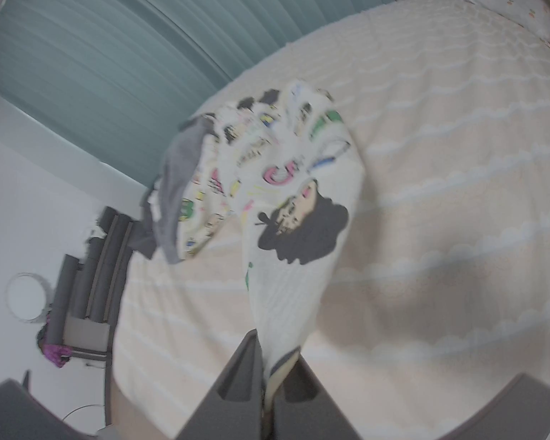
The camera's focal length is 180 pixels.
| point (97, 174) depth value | 148.4 cm |
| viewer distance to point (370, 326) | 14.5 cm |
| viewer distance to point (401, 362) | 11.4 cm |
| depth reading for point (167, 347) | 27.1 cm |
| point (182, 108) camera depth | 127.8 cm |
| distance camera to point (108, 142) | 136.7 cm |
